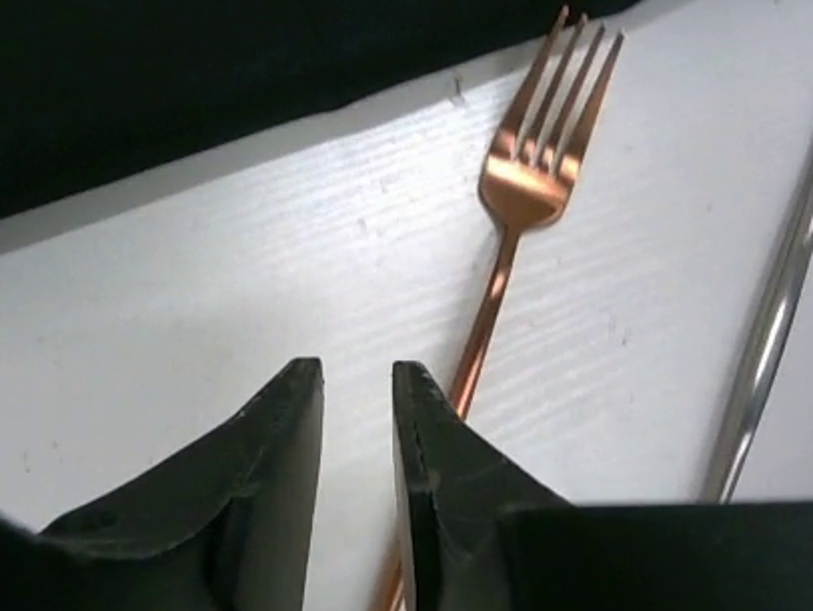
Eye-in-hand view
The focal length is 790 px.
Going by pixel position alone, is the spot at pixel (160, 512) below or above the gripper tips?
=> Below.
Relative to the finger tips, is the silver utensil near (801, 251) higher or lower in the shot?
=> Higher.
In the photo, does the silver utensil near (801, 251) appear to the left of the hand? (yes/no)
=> No.
